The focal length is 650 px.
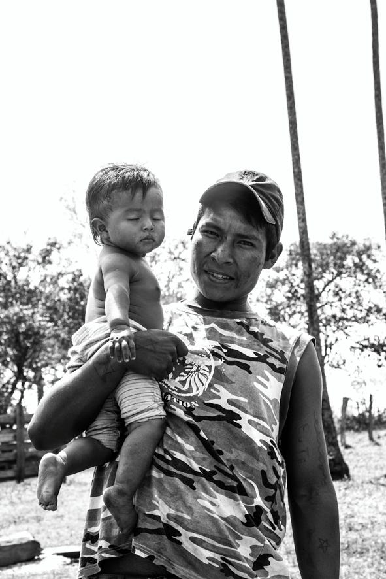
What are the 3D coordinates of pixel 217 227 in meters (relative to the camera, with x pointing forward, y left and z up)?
(2.37, -0.09, 0.23)

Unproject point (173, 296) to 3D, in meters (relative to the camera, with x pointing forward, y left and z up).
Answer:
(22.56, 0.68, -0.24)

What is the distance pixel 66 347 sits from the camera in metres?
26.1

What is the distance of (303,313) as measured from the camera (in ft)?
84.1

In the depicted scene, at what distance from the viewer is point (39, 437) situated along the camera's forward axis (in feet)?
7.12

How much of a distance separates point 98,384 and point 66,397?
112 millimetres

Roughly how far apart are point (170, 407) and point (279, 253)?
0.83 meters

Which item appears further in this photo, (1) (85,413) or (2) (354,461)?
(2) (354,461)

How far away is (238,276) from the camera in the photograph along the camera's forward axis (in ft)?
7.75

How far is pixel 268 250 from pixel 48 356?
26798 millimetres

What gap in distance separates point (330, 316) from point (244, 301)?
946 inches

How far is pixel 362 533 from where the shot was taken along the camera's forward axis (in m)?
9.31

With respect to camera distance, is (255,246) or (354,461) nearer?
(255,246)

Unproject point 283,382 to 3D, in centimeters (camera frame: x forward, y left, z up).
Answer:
(220, -31, -32)

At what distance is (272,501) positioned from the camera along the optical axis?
2.02m

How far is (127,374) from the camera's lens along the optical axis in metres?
2.19

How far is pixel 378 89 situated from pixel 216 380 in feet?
44.0

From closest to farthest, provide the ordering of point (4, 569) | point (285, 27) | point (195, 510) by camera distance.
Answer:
point (195, 510) → point (4, 569) → point (285, 27)

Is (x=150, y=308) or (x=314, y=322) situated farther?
(x=314, y=322)

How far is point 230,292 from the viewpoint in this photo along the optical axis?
2.36m

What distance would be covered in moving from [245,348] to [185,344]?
8.1 inches

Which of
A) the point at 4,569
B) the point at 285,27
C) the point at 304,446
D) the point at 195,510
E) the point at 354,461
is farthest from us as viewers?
the point at 354,461

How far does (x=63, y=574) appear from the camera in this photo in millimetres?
7539
